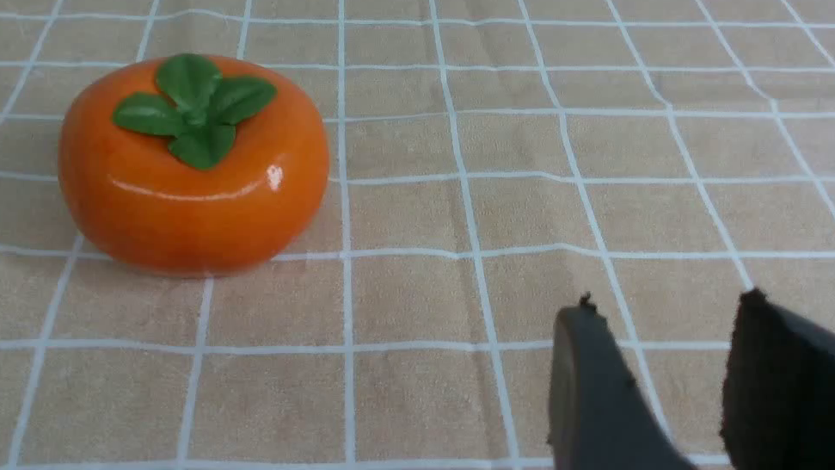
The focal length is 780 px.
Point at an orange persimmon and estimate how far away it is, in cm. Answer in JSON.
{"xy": [192, 163], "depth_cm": 24.1}
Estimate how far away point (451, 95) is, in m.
0.35
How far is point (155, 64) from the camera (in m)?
0.27
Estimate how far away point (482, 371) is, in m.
0.25
